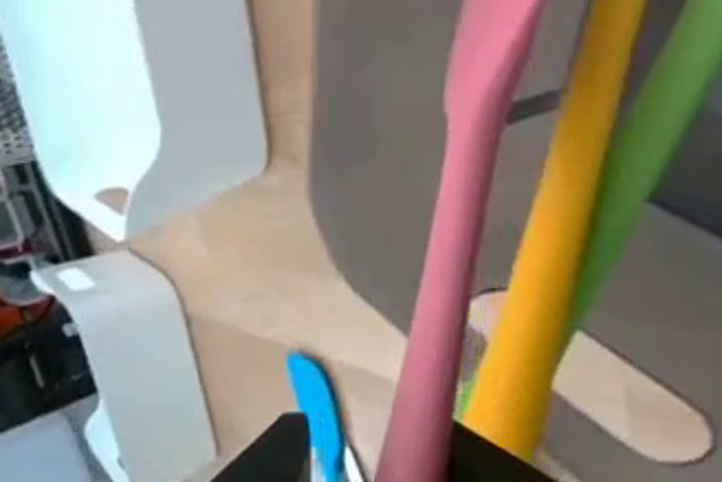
<question>If horizontal pixel positions are counted from the image's left edge, is the green spatula at x=641, y=148's value larger or smaller than the gripper's?</question>
<answer>larger</answer>
<question>A vertical line starts at the photo's centre and slides sideways. To reach a side edge without ever crossing the green spatula at x=641, y=148, which way should it slide, left or right?</question>
<answer>left</answer>
